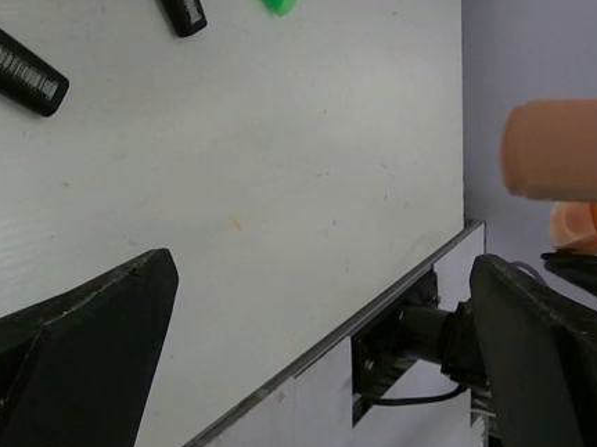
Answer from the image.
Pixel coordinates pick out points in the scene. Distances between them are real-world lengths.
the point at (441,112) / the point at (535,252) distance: 28.8 cm
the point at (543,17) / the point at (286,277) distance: 52.1 cm
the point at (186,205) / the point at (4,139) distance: 12.3 cm
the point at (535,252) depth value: 81.0 cm
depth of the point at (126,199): 33.5 cm
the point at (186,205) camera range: 37.2 cm
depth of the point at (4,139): 27.5 cm
